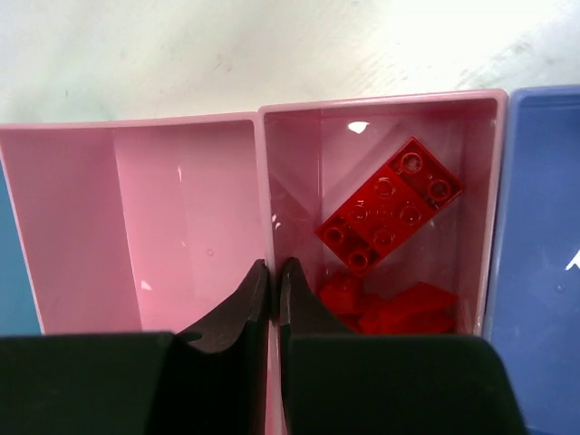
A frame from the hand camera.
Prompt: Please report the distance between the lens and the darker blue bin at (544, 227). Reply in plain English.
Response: The distance between the lens and the darker blue bin at (544, 227) is 15.2 cm.

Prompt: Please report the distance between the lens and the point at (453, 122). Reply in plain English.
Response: The distance between the lens and the point at (453, 122) is 15.6 cm.

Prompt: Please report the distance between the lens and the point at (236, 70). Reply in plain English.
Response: The distance between the lens and the point at (236, 70) is 19.3 cm.

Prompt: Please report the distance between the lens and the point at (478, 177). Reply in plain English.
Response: The distance between the lens and the point at (478, 177) is 13.5 cm.

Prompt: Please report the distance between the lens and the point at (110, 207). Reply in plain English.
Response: The distance between the lens and the point at (110, 207) is 22.7 cm.

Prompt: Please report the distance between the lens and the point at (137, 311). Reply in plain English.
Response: The distance between the lens and the point at (137, 311) is 25.2 cm.

